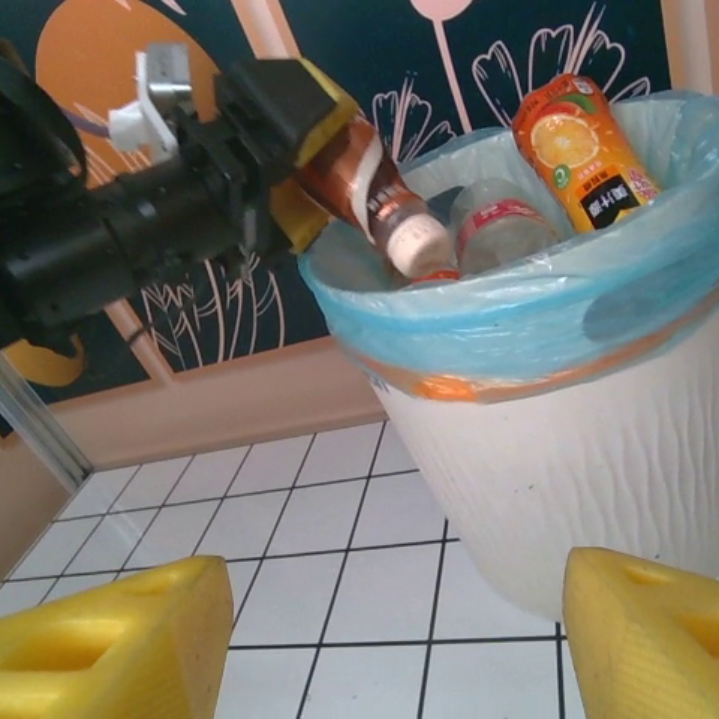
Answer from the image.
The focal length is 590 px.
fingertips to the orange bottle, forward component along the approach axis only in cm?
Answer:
33.0cm
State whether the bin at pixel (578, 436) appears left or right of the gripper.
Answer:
right
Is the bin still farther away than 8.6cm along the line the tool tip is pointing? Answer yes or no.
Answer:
yes
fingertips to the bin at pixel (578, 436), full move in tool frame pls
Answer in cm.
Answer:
10.5cm to the right, 10.6cm down, 20.4cm forward
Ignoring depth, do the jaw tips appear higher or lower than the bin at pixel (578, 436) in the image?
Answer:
lower
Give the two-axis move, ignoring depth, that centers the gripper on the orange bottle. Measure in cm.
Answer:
12.6cm to the right, 2.8cm up
